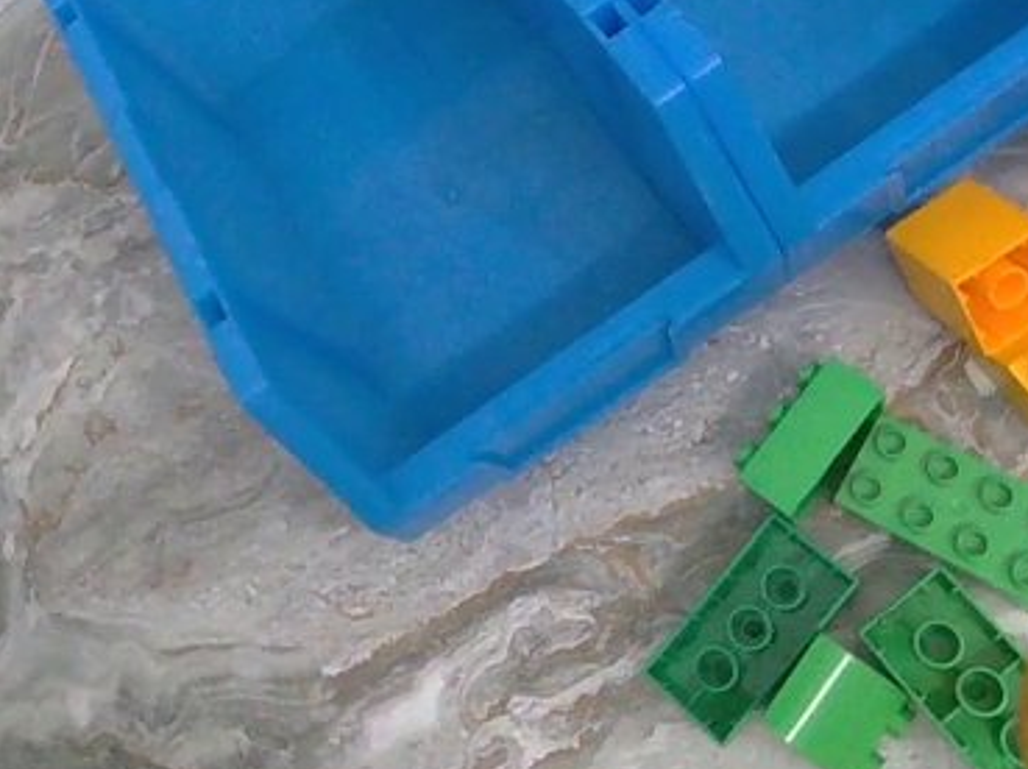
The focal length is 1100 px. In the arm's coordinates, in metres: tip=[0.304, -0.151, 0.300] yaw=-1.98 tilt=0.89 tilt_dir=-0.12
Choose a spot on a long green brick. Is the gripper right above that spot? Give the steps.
Long green brick: pixel (814, 430)
Where the gripper would land: (762, 721)
Offset right in the picture: about 0.023 m
Offset up in the picture: about 0.082 m
Picture right, in the arm's axes = (cos(yaw), sin(yaw)) = (cos(-1.98), sin(-1.98)) = (-0.398, -0.917)
Picture up, in the arm's axes = (-sin(yaw), cos(yaw)) = (0.917, -0.398)
Move = offset right * picture right + offset up * picture up = 0.023 * (-0.398, -0.917) + 0.082 * (0.917, -0.398) = (0.066, -0.054) m
Goal = tip + move = (0.304, -0.151) + (0.066, -0.054) = (0.370, -0.205) m
Distance to move = sqrt(0.066^2 + (-0.054)^2) = 0.085 m
Lined up (within 0.02 m)? 0.085 >= 0.02, so no
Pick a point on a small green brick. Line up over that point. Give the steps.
Small green brick: pixel (834, 709)
Where the gripper would land: (762, 721)
Offset right in the picture: about 0.019 m
Offset up in the picture: about 0.003 m
Picture right, in the arm's axes = (cos(yaw), sin(yaw)) = (cos(-1.98), sin(-1.98)) = (-0.398, -0.917)
Picture up, in the arm's axes = (-sin(yaw), cos(yaw)) = (0.917, -0.398)
Move = offset right * picture right + offset up * picture up = 0.019 * (-0.398, -0.917) + 0.003 * (0.917, -0.398) = (-0.005, -0.019) m
Goal = tip + move = (0.304, -0.151) + (-0.005, -0.019) = (0.299, -0.170) m
Distance to move = sqrt((-0.005)^2 + (-0.019)^2) = 0.01965 m
Lined up to begin with (within 0.02 m)? 0.01965 < 0.02, so yes
